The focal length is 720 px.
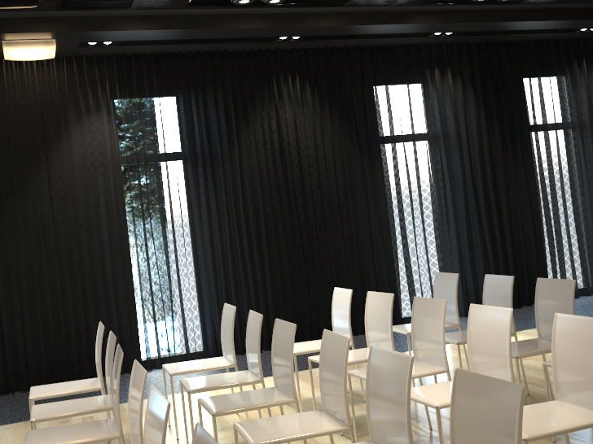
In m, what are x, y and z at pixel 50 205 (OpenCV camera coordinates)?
(-2.56, -0.17, 7.39)

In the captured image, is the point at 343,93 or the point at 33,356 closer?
the point at 33,356

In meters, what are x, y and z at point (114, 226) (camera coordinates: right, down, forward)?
(-1.94, 0.05, 7.63)

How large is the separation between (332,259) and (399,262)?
2.92ft

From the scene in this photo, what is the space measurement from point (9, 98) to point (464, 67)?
5.53m

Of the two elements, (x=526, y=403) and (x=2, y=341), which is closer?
(x=526, y=403)

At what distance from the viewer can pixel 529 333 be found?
7716 mm

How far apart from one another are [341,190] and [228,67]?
1.96 m

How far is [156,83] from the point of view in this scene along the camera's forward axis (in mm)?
7839

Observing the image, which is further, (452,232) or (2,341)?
(452,232)

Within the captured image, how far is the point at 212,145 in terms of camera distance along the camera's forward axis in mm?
8063

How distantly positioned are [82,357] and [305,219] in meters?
2.89

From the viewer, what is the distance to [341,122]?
28.4 ft

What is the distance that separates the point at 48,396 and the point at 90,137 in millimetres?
3549

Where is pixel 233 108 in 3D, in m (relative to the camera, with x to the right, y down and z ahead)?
(-0.72, -1.29, 8.13)

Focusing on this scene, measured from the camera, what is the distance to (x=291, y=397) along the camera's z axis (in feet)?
13.5

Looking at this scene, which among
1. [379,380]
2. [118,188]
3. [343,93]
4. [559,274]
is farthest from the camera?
[559,274]

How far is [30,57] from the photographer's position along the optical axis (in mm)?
7219

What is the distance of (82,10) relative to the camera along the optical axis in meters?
6.75

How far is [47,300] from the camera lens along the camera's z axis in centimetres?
734

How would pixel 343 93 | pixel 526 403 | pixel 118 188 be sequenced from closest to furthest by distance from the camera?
pixel 526 403
pixel 118 188
pixel 343 93

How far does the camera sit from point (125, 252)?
7.66 metres

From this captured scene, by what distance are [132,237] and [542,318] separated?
14.5 feet
